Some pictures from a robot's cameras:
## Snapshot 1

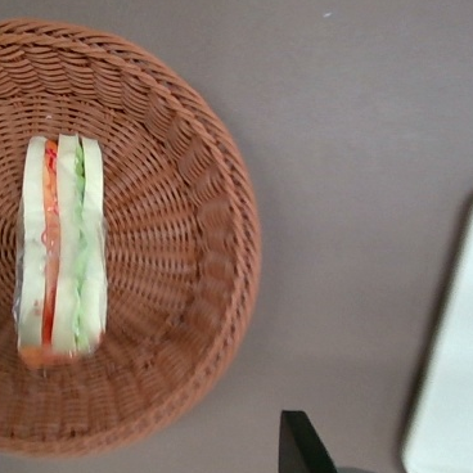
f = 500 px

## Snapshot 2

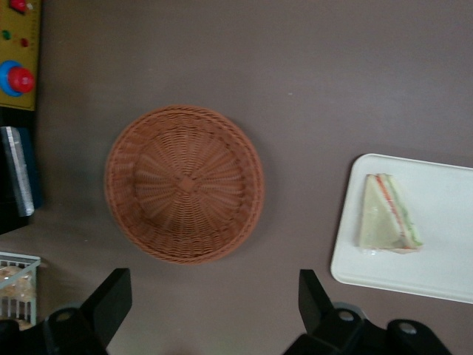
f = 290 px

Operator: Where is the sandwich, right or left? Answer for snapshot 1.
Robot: left
